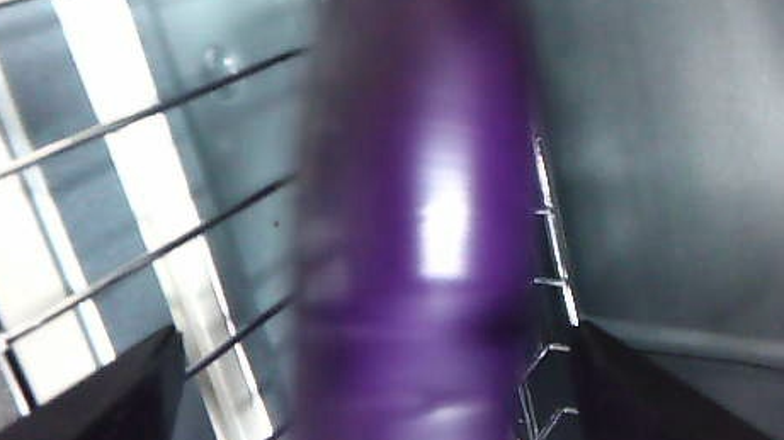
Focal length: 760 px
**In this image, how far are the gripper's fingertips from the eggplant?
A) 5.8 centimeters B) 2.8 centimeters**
B) 2.8 centimeters

